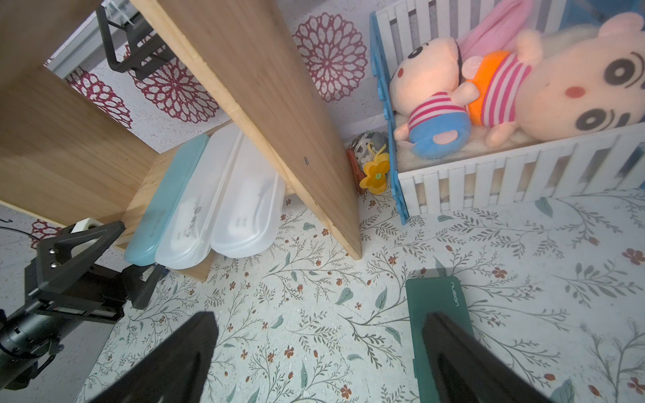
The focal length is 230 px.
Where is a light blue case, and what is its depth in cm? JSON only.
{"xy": [148, 234], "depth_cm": 29.8}
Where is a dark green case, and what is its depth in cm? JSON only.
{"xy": [435, 294], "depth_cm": 30.1}
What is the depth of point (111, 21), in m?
0.41
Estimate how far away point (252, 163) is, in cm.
27.4
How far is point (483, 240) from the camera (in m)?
0.33
